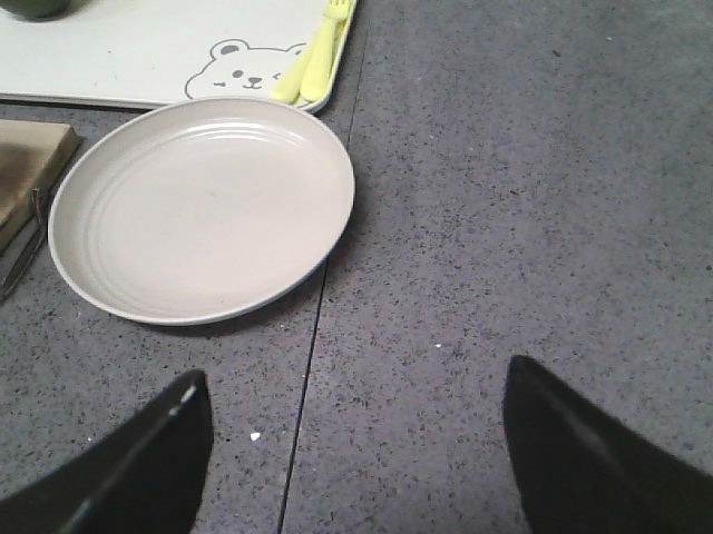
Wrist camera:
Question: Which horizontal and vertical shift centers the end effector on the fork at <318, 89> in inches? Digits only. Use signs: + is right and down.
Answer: (-1.3, -1.6)

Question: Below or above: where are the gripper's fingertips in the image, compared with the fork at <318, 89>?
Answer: below

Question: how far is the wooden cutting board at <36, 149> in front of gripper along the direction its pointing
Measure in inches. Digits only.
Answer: 12.3

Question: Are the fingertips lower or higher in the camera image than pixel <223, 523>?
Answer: higher

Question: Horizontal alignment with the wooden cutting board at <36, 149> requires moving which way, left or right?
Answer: left

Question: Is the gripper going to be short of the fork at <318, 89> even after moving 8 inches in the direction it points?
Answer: yes

